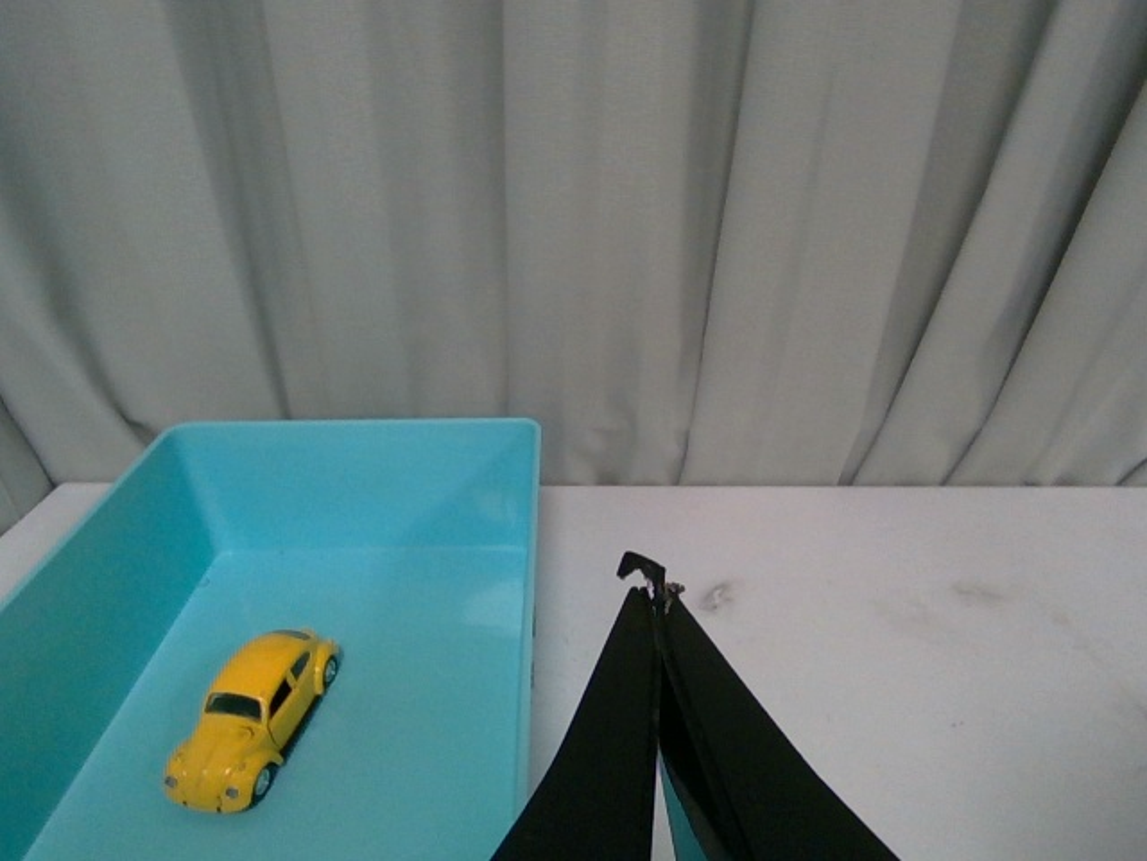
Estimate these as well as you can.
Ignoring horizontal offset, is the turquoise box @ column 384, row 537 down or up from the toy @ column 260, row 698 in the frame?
Up.

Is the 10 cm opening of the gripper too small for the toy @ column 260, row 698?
No.

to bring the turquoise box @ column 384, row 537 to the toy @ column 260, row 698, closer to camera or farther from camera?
Closer.

